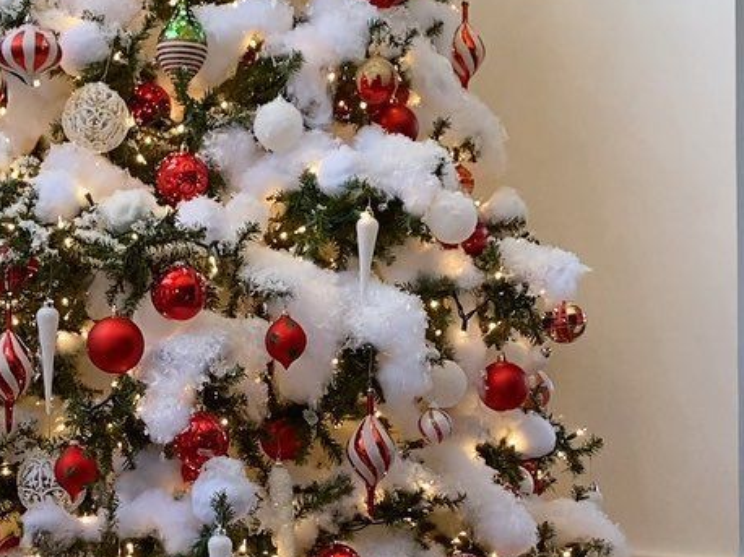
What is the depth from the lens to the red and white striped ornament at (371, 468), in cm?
203.3
